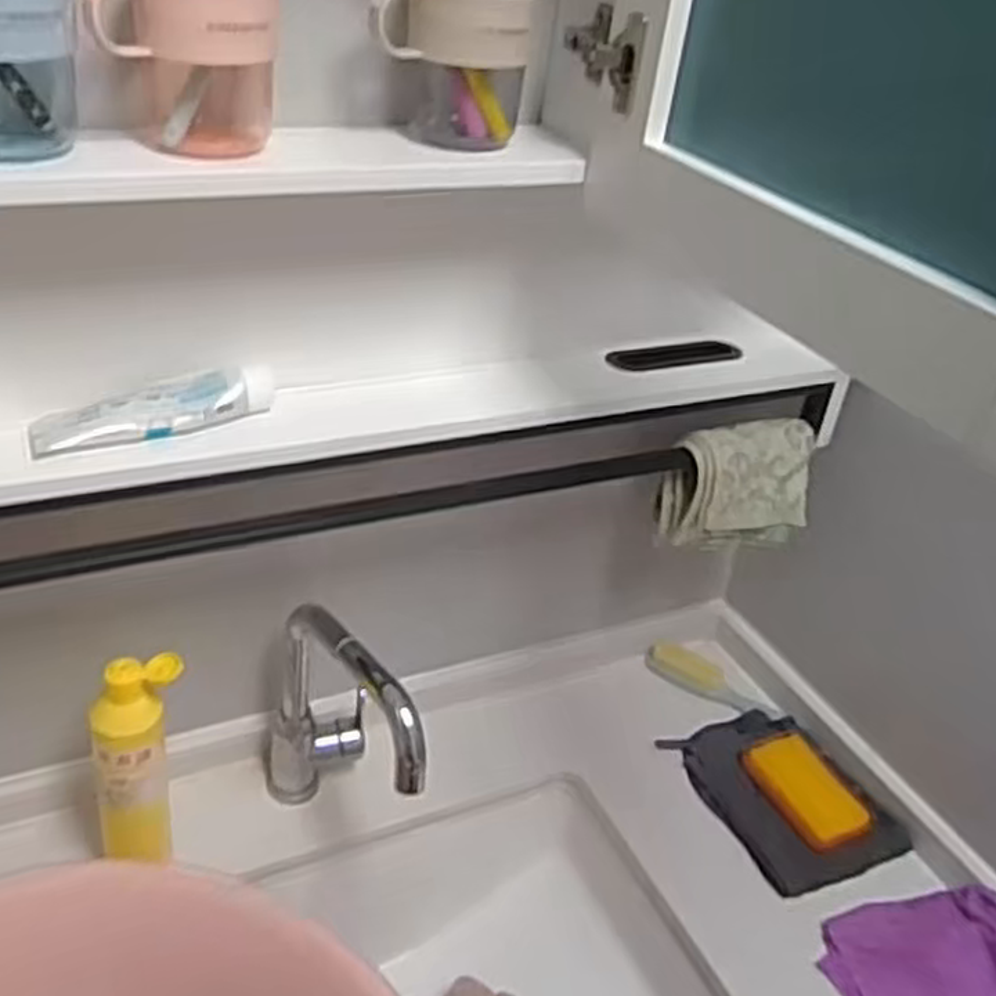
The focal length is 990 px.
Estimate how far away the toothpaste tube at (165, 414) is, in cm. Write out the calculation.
Edges: (26, 436), (273, 389)
Actual span ≈ 17.5 cm
Apparent span = sqrt((273 - 26)^2 + (436 - 389)^2) = 251 px
Distance = focal length * actual span / apparent span = 990 * 17.5 / 251 = 69.0 cm
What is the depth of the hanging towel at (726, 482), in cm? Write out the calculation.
Edges: (660, 483), (810, 482)
Actual span ≈ 13.8 cm
Apparent span = sqrt((810 - 660)^2 + (483 - 482)^2) = 150 px
Distance = focal length * actual span / apparent span = 990 * 13.8 / 150 = 91.1 cm
